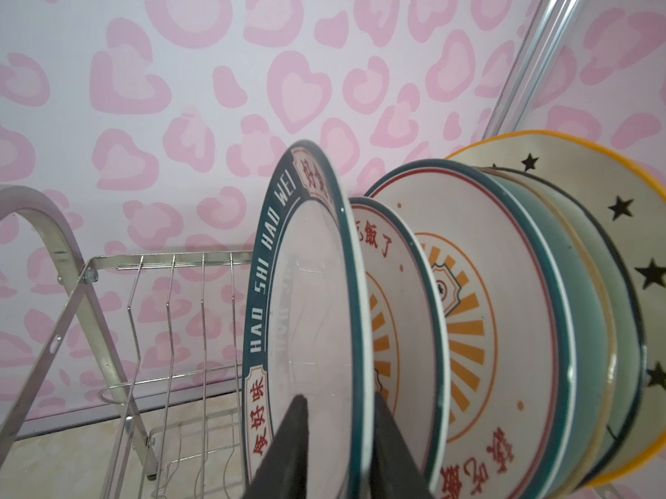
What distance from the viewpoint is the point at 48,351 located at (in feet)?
0.528

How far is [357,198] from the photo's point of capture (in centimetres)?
17.1

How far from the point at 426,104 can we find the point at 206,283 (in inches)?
15.09

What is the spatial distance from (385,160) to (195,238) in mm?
275

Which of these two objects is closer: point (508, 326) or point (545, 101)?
point (508, 326)

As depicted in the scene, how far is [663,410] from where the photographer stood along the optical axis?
0.121m

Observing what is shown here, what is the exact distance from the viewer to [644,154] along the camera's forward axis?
11.42 inches

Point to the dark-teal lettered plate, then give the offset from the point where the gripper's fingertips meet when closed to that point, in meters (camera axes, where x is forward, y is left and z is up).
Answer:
[267,302], offset (0.120, 0.049, 0.013)

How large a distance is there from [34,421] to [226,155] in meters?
0.470

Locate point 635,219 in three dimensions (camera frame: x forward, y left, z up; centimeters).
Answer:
(13.9, -15.2, 1.4)

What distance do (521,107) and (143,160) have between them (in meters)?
0.480

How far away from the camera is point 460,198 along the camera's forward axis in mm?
153

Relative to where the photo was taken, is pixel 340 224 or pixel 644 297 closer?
pixel 340 224

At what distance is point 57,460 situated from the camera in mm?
376

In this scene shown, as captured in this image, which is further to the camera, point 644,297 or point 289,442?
point 644,297

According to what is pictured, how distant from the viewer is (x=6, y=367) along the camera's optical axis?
1.210ft

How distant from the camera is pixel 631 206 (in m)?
0.140

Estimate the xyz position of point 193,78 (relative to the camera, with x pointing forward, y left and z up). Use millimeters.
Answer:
(282, 139, 160)
